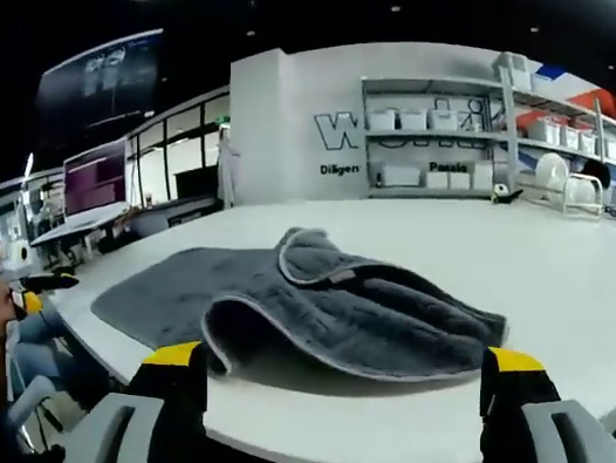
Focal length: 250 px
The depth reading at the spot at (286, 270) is 0.33 meters.
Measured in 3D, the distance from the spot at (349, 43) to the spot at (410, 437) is 3.43 meters.
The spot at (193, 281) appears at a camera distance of 0.38 meters.
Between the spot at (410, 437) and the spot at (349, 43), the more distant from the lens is the spot at (349, 43).
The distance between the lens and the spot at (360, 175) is 2.82 meters.
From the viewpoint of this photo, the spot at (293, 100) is 2.81 meters away.
